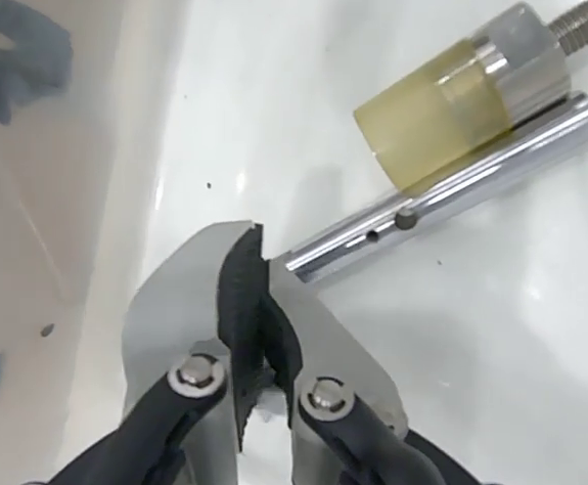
Input: The spot at [538, 151] is how far from the camera in metres? Round it. Leave out the unit.
Output: 0.13
Input: How far does the spot at [185, 334] lie from the point of view of this shot in metres? Round it. Leave out the unit.
Output: 0.10
Input: The chrome rod at [476, 168] vs the spot at [63, 120], which is nearer the lens?
Output: chrome rod at [476, 168]
Input: depth check: the spot at [163, 309] vs the spot at [323, 123], which is farther
Output: spot at [323, 123]
Input: Please report the distance between the lens and the spot at [338, 1]. (Unit: metres) Round it. Leave out the unit.
Output: 0.15
Input: Please report the distance between the lens and the spot at [460, 121]. (Unit: metres) Round it. Leave out the unit.
Output: 0.13
